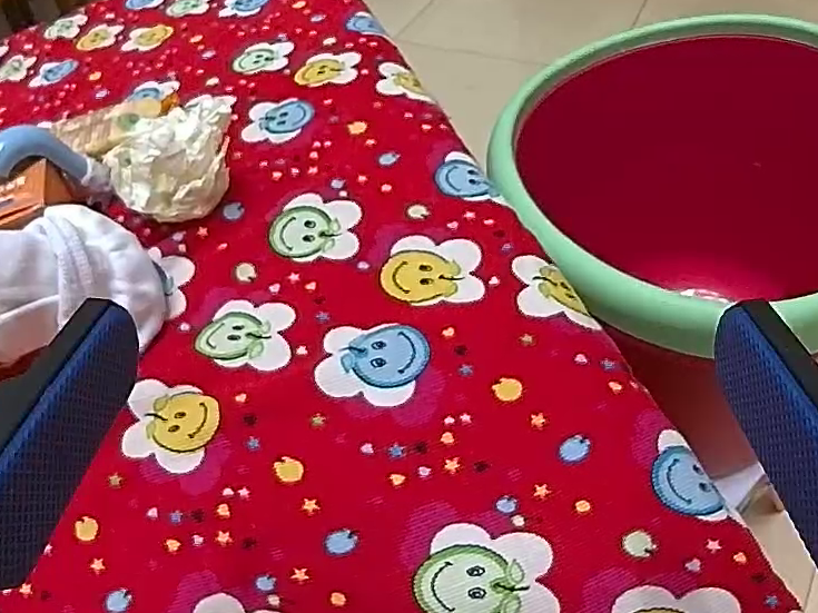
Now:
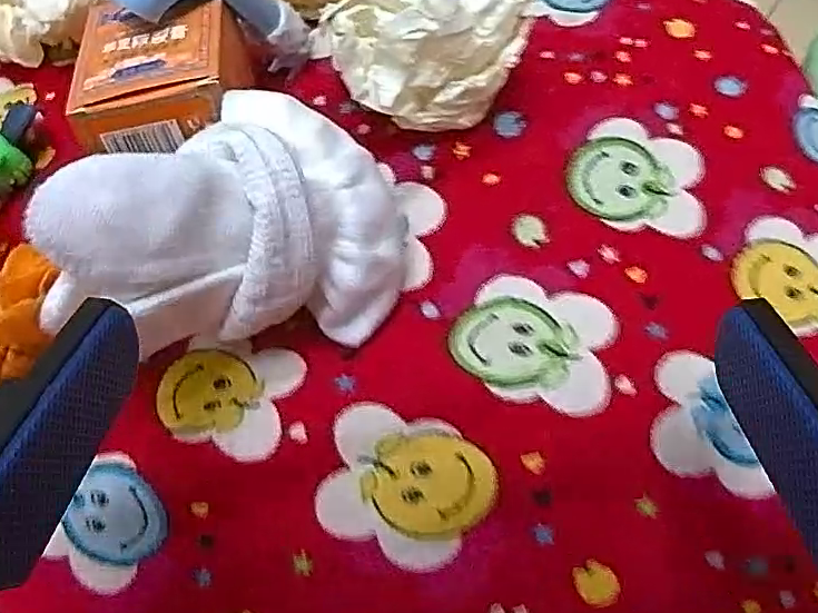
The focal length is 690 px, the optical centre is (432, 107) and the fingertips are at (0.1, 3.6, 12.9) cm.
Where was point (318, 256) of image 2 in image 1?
[101, 288]
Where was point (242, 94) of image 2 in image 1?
[54, 206]
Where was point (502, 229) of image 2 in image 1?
[229, 274]
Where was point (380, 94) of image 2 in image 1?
[139, 200]
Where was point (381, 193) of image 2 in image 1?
[139, 254]
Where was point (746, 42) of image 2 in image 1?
[407, 127]
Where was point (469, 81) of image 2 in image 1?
[191, 184]
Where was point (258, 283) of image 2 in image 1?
[66, 302]
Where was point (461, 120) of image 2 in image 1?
[195, 211]
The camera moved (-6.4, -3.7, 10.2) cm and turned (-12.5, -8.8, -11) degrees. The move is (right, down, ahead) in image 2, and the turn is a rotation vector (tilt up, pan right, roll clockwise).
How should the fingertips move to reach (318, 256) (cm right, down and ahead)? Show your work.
Same point in image 1: (101, 288)
Lens distortion: too large to triangulate
Depth by eye ≈ 14.2 cm
Right of the camera = (x - centre x) × depth / focal length = (318 - 432) × 14.2 / 690 = -2.3 cm
Down from the camera = (y - centre y) × depth / focal length = (256 - 107) × 14.2 / 690 = 3.1 cm
Offset = (right, down, depth) - fingertips = (-2.3, 3.1, 14.2) - (0.1, 3.6, 12.9) = (-2.4, -0.5, 1.3) cm
Between the fingers? maybe
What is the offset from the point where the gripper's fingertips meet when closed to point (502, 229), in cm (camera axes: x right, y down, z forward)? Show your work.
Same point in image 1: (229, 274)
Lens distortion: too large to triangulate
Depth by eye ≈ 17.8 cm
Right of the camera = (x - centre x) × depth / focal length = (502 - 432) × 17.8 / 690 = 1.8 cm
Down from the camera = (y - centre y) × depth / focal length = (229 - 107) × 17.8 / 690 = 3.1 cm
Offset = (right, down, depth) - fingertips = (1.8, 3.1, 17.8) - (0.1, 3.6, 12.9) = (1.7, -0.5, 4.9) cm
Between the fingers? no
